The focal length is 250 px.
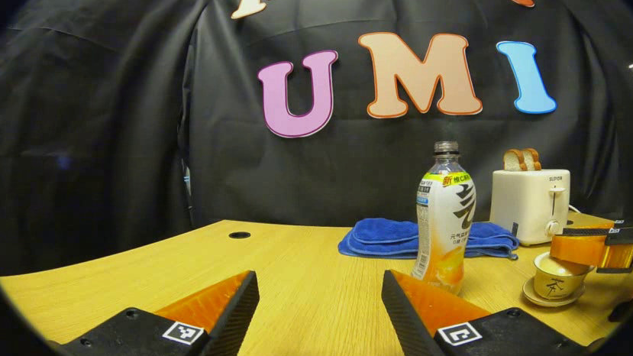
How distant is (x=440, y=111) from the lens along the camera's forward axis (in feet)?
2.203

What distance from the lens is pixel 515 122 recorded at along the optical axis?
590 millimetres

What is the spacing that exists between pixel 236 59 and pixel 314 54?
350 mm

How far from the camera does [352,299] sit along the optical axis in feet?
0.978

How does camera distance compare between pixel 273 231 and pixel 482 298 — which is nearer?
pixel 482 298

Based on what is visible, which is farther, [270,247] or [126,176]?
[126,176]

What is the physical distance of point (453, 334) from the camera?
0.210ft

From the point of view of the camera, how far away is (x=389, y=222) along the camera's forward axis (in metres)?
0.556

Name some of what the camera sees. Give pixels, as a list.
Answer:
- capless water bottle [444, 217]
- teacup [552, 286]

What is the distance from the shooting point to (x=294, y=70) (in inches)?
32.14

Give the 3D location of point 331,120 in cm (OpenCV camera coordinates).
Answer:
(5.0, -21.6, 78.6)

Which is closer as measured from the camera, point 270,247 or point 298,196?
point 270,247

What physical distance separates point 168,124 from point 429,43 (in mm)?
999

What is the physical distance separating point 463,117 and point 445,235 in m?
0.606

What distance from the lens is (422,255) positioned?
0.263m

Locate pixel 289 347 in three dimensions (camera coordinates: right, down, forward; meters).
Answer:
(-0.030, 0.199, 0.193)

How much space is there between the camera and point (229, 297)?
0.113m

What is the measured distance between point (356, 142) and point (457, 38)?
0.570 metres
